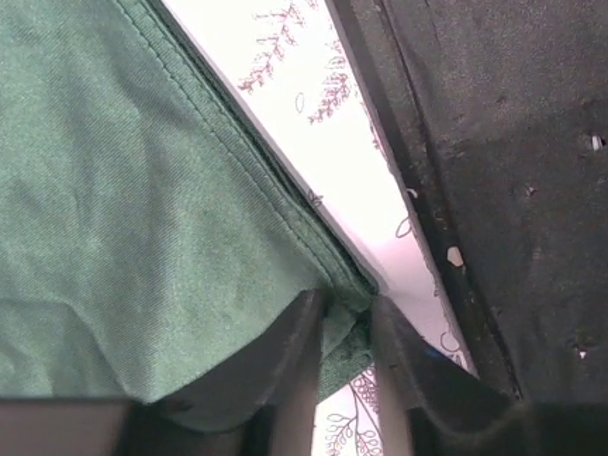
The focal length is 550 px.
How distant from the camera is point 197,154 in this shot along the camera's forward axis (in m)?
0.150

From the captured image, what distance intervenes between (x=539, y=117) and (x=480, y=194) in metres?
0.024

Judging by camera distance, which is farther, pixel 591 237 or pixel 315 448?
pixel 315 448

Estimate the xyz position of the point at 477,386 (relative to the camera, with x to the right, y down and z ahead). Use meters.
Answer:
(0.027, 0.025, 0.083)

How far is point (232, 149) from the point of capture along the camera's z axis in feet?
0.483

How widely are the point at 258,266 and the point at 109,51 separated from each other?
68 mm

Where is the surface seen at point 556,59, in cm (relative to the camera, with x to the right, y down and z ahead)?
(6.1, -4.0, 12.8)

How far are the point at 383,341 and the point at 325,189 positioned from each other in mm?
52

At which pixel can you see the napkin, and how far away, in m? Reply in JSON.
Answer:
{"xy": [82, 178], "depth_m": 0.161}

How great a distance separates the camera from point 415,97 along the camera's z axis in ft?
0.453

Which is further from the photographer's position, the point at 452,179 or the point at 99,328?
the point at 99,328

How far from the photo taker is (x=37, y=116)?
15.8 cm

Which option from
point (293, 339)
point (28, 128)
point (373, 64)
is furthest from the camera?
point (28, 128)

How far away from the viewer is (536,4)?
0.413 ft

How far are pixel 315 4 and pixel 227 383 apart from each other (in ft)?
0.311

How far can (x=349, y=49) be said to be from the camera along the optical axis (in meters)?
0.138

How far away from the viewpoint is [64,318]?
177mm

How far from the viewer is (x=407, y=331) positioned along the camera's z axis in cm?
11.1
